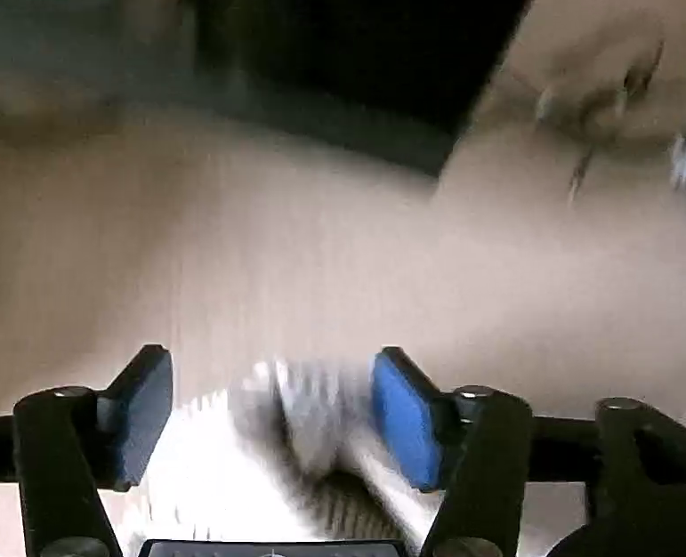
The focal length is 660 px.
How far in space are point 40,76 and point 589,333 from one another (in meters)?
0.32

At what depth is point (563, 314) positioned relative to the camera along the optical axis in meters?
0.38

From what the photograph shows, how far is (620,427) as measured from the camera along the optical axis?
0.09 metres

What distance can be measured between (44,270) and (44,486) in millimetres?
208

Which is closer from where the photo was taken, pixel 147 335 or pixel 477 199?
pixel 147 335

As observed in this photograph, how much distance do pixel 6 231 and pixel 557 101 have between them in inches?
14.97

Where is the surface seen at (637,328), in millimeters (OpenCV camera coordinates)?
(192, 36, 405)

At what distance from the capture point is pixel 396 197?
382 millimetres

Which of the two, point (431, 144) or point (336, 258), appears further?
point (336, 258)

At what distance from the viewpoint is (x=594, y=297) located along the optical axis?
40.3cm

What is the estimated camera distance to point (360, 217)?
0.36 metres

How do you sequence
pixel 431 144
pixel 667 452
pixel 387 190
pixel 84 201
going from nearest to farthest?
pixel 667 452, pixel 431 144, pixel 84 201, pixel 387 190

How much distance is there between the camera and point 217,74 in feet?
0.67

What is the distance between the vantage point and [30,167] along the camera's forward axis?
11.27 inches

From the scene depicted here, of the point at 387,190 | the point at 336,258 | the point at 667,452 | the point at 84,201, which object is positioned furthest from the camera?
the point at 387,190

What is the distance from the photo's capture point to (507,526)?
0.07 metres

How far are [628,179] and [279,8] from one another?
0.42 metres

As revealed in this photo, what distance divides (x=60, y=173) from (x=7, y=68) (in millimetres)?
107

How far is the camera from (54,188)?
285mm

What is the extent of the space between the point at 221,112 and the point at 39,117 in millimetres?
147

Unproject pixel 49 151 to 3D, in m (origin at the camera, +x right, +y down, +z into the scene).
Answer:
(-0.141, -0.060, 0.297)

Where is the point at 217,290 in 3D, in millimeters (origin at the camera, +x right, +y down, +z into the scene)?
(-55, 6, 292)
